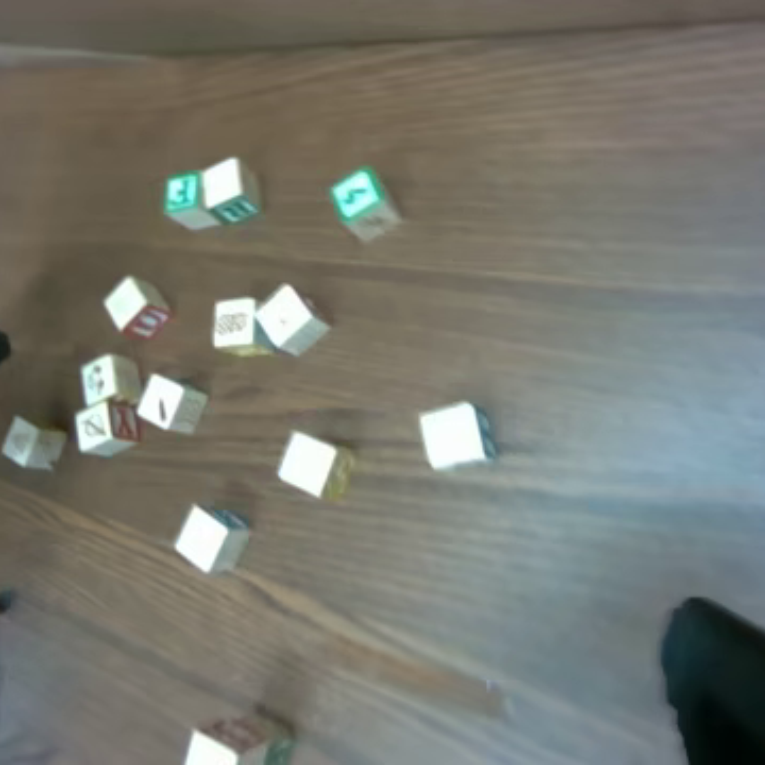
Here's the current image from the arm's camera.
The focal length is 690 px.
Input: Depth reading at the cube at pixel column 457, row 432 in millimetres?
Output: 370
Input: Set the gripper width for the cube at pixel column 457, row 432: how wide is it in millimetres?
Output: 36
